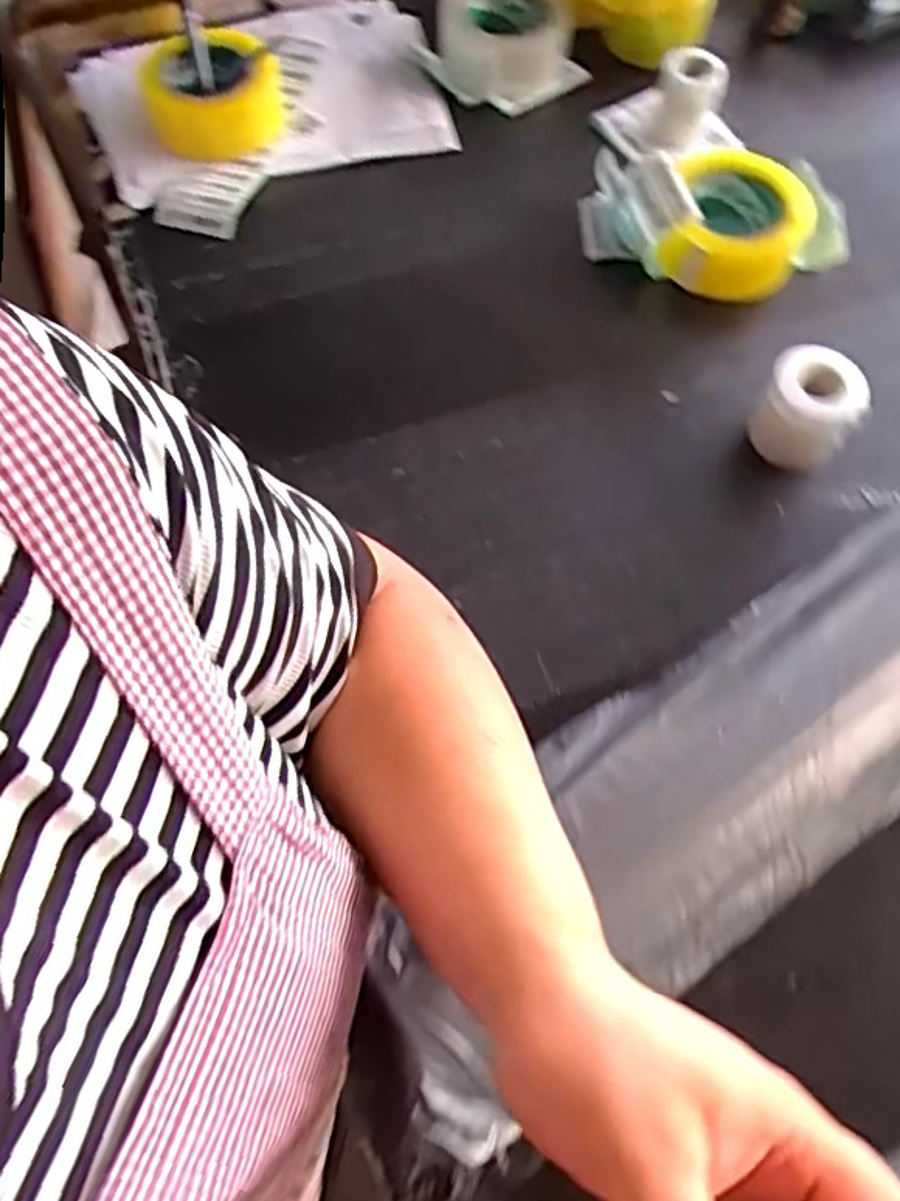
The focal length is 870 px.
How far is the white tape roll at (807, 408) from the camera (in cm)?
65.4
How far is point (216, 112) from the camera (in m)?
0.784
